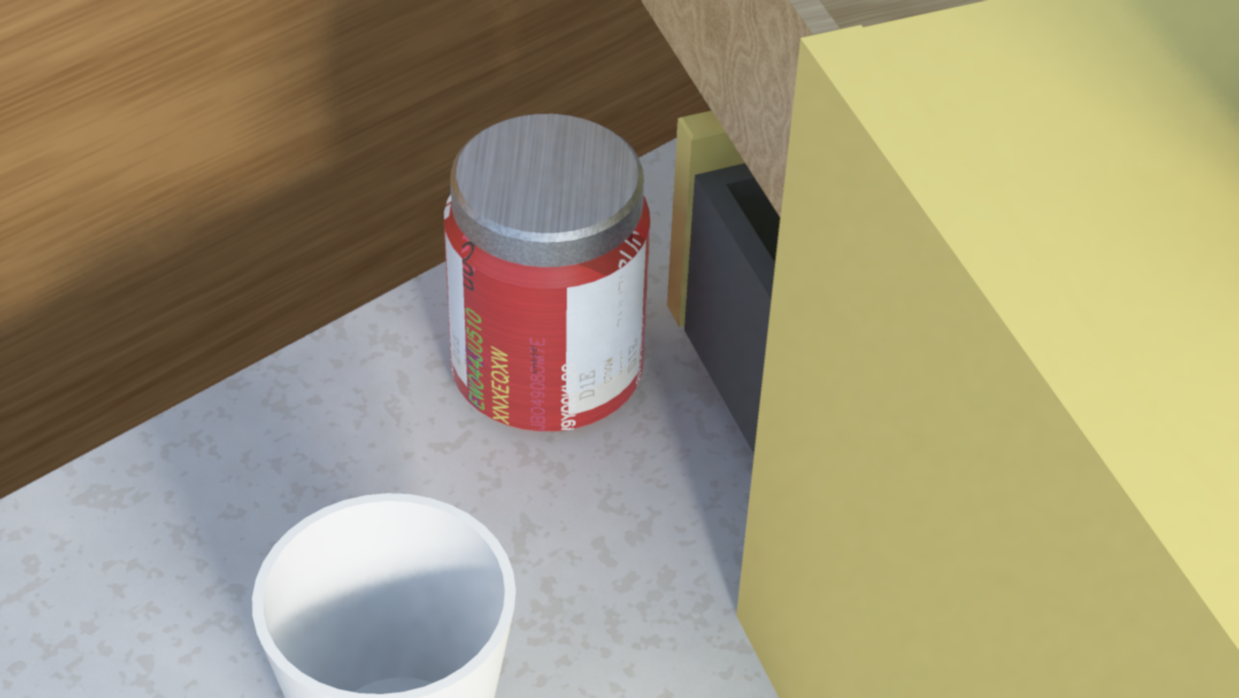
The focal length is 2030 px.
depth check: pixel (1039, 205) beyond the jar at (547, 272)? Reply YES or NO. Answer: NO.
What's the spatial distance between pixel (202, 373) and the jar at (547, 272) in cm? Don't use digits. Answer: Thirty-five centimetres.
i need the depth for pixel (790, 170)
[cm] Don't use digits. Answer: Fifty-three centimetres.
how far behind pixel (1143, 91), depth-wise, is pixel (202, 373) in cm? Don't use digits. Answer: Forty-eight centimetres.
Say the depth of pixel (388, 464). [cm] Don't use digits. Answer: Seventy-one centimetres.
